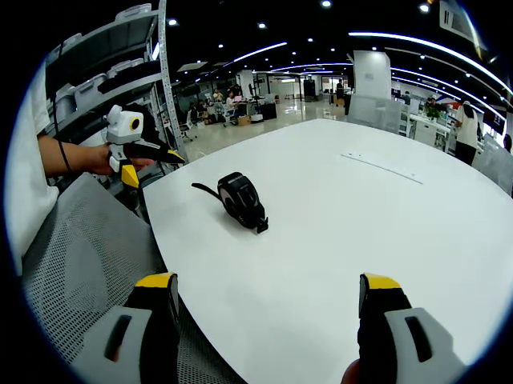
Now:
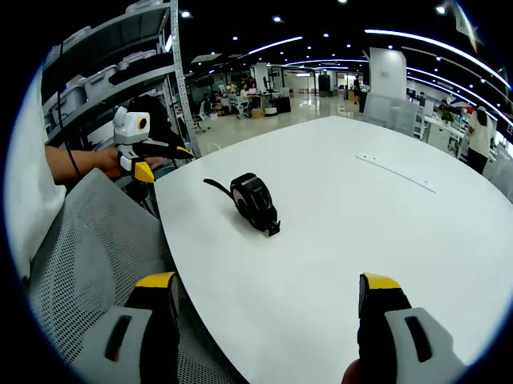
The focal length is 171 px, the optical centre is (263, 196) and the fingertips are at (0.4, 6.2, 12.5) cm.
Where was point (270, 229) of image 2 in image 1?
[259, 226]
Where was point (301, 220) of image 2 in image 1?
[289, 218]
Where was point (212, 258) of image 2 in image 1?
[201, 258]
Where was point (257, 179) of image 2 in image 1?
[243, 177]
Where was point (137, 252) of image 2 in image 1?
[128, 254]
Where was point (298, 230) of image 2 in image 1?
[286, 227]
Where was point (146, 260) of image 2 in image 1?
[137, 262]
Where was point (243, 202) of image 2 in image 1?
[230, 200]
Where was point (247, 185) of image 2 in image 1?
[233, 183]
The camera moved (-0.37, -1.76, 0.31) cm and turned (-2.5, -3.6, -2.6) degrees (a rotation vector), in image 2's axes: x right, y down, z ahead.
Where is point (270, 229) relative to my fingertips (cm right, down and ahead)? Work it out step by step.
Match in image 1: (259, 226)
Lens distortion: small
Corrected for the turn = (259, 226) rotated by (2.5, 3.6, 2.6) degrees = (269, 218)
Parallax in y = 218 − 229 = -11 px
Pixels from centre = 218 − 196 = 22 px
Depth = (focal length × move down − pixels from centre × move ahead) / parallax = (171 × (-1.76) − 22 × 0.31) / (-11) = (-300.96 − 6.82) / (-11) = -307.78 / (-11) = 28.0 cm
Right of the camera = (x − centre x) × depth / focal length = (270 − 263) × 28.0 / 171 = 1.1 cm
Down from the camera = (y − centre y) × depth / focal length = (229 − 196) × 28.0 / 171 = 5.4 cm
From the fingertips = (right, down, depth) − fingertips = (1.1, 5.4, 28.0) − (0.4, 6.2, 12.5) = (0.7, -0.8, 15.5) cm
Between the fingers? no
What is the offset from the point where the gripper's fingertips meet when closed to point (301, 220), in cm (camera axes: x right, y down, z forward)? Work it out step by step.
Match in image 1: (289, 218)
Lens distortion: small
Corrected for the turn = (289, 218) rotated by (2.5, 3.6, 2.6) degrees = (299, 212)
Parallax in y = 212 − 220 = -8 px, too small to triangulate
Depth ≈ 31.0 cm
Right of the camera ≈ 7.1 cm
Down from the camera ≈ 4.4 cm
From the fingertips = (right, down, depth) − fingertips = (7.1, 4.4, 31.0) − (0.4, 6.2, 12.5) = (6.7, -1.8, 18.5) cm
Between the fingers? no
